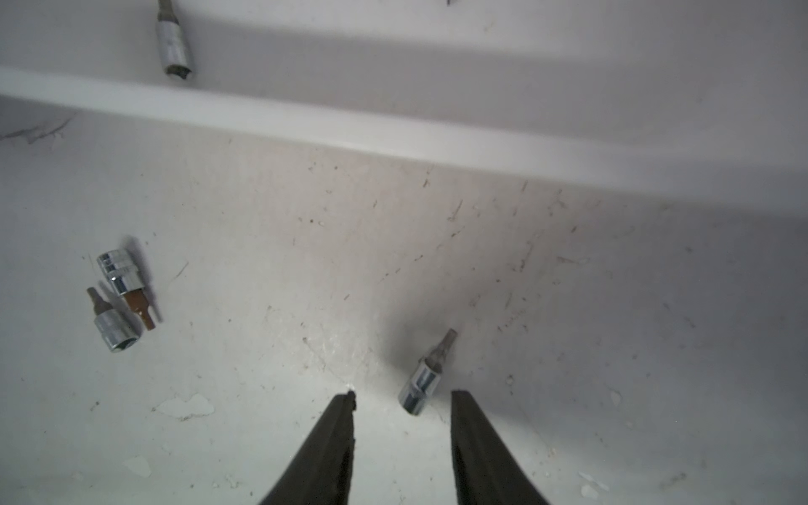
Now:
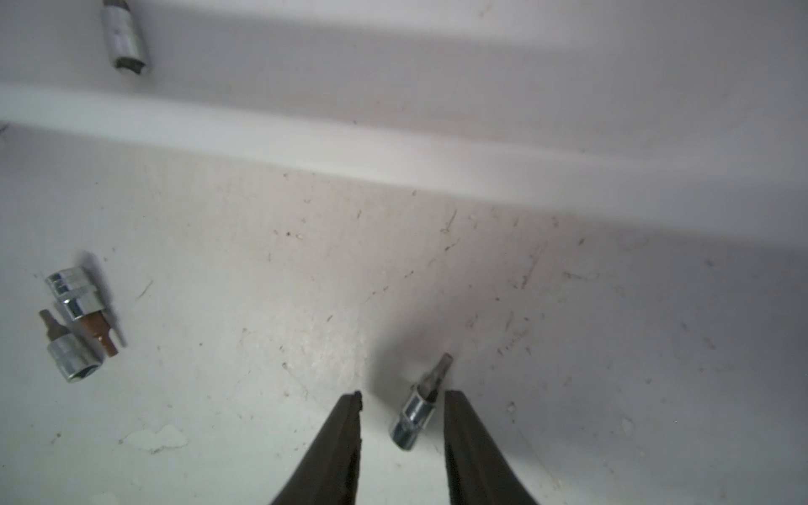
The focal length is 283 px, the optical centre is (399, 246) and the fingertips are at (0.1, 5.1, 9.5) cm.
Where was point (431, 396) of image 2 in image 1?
[437, 366]
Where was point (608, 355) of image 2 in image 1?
[598, 333]
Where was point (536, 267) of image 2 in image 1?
[533, 252]
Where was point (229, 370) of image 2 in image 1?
[254, 344]
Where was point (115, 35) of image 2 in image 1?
[167, 46]
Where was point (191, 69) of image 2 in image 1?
[232, 74]
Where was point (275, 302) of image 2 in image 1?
[297, 283]
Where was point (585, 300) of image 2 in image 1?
[577, 282]
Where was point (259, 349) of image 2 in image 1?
[282, 325]
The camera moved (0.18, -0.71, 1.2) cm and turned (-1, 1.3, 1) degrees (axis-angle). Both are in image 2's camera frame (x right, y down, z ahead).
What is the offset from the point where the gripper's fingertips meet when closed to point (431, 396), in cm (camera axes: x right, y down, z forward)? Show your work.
In image 1: (437, 366)
Lens distortion: small
Corrected for the turn = (437, 366) rotated by (1, -1.3, -1) degrees = (432, 359)
Shift in y = 359 - 396 = -37 px
Pixels from centre = 359 - 246 = 113 px
Depth = (focal length * move down - pixels from centre * move ahead) / shift = (283 * (-0.71) - 113 * 1.2) / (-37) = (-200.93 - 135.6) / (-37) = -336.53 / (-37) = 9.1 cm
Right of the camera ~ 1.1 cm
Down from the camera ~ 4.5 cm
Offset = (right, down, depth) - fingertips = (1.1, 4.5, 9.1) - (0.1, 5.1, 9.5) = (1.0, -0.6, -0.4) cm
Would the fingertips close on that exact spot? yes
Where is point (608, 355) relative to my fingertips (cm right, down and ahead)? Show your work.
In image 1: (598, 333)
Lens distortion: small
Corrected for the turn = (598, 333) rotated by (1, -1.3, -1) degrees = (589, 323)
Shift in y = 323 - 355 = -32 px
Pixels from centre = 323 - 246 = 77 px
Depth = (focal length * move down - pixels from centre * move ahead) / shift = (283 * (-0.71) - 77 * 1.2) / (-32) = (-200.93 - 92.4) / (-32) = -293.33 / (-32) = 9.2 cm
Right of the camera ~ 6.8 cm
Down from the camera ~ 3.3 cm
Offset = (right, down, depth) - fingertips = (6.8, 3.3, 9.2) - (0.1, 5.1, 9.5) = (6.7, -1.8, -0.3) cm
Would the fingertips close on that exact spot? no
